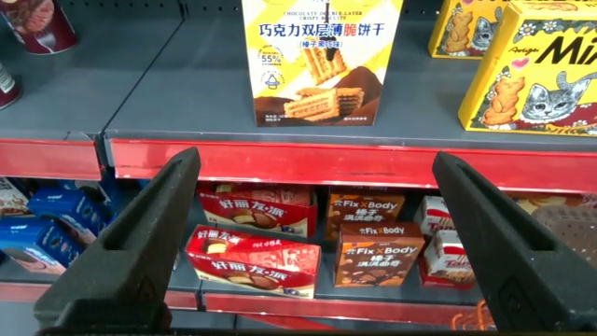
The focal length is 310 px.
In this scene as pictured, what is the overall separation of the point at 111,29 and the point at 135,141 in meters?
0.293

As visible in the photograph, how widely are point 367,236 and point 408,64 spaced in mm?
273

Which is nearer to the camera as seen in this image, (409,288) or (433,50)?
(433,50)

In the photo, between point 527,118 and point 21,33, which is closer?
point 527,118

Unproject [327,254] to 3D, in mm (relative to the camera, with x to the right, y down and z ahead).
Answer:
(68, 184, 647)

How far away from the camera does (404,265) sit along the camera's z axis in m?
0.550

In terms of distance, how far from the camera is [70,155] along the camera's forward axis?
1.021 ft

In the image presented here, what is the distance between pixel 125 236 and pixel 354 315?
619 millimetres

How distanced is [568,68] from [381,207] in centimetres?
37.6

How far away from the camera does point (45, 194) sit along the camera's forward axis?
60.6 cm

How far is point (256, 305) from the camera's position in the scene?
2.004 feet

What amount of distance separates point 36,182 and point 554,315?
849 millimetres

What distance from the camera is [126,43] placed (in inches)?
17.45

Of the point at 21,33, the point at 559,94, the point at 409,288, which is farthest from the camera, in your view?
the point at 409,288

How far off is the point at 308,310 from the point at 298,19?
1.800ft

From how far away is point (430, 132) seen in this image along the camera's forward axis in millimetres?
299

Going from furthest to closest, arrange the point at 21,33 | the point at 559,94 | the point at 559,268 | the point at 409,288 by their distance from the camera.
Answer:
the point at 409,288 → the point at 21,33 → the point at 559,94 → the point at 559,268

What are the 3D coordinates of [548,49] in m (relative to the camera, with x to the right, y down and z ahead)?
(0.199, -0.092, 0.239)

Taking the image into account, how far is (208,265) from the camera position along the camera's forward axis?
565mm

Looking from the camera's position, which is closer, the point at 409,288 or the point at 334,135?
the point at 334,135

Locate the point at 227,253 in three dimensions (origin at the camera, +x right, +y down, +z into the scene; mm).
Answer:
(-121, 152, 540)

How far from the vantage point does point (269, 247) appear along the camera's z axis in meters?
0.540

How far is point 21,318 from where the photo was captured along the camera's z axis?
901 millimetres
